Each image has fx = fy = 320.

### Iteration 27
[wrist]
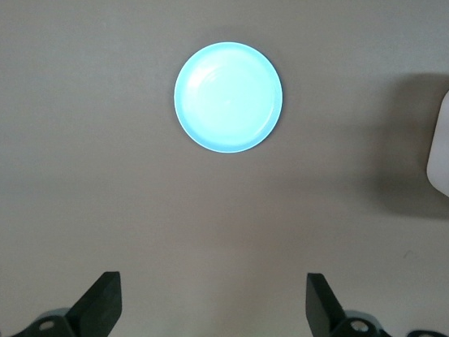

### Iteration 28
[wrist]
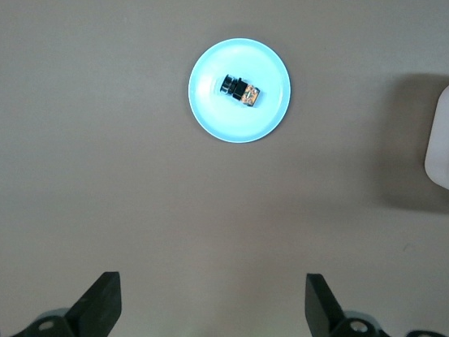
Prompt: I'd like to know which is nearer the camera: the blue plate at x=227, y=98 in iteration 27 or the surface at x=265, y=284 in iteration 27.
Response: the blue plate at x=227, y=98 in iteration 27

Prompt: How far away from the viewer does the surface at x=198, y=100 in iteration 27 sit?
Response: 55.3 cm

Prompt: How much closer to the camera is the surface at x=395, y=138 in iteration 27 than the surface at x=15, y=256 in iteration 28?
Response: 13.5 cm

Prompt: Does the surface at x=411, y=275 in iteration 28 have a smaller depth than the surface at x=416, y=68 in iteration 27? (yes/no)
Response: no

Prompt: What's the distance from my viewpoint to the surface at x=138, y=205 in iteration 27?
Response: 61.7 cm

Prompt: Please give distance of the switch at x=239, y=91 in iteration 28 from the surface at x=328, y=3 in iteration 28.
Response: 22.2 cm

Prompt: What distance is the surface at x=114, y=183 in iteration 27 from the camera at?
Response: 61.0 cm

